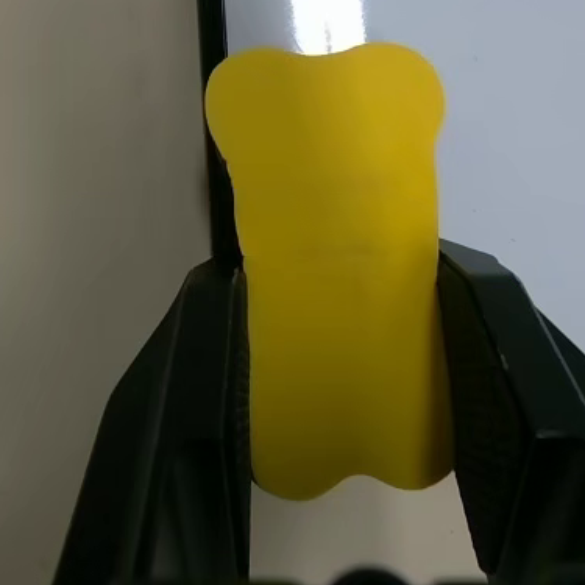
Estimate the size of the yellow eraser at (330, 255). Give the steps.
Real size ≈ 5.8 cm
Endpoints: (322, 57), (340, 479)
Apparent size = √((340 - 322)² + (479 - 57)²) = 422 px
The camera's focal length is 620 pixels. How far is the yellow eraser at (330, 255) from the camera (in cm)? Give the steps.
Distance from the camera = focal length · real size / apparent size = 620 · 5.8 / 422 = 8.5 cm
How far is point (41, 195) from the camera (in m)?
0.108
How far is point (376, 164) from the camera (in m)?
0.087
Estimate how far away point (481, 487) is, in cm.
7.2
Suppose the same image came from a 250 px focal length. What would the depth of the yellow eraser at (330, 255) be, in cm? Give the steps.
Distance from the camera = focal length · real size / apparent size = 250 · 5.8 / 422 = 3.4 cm
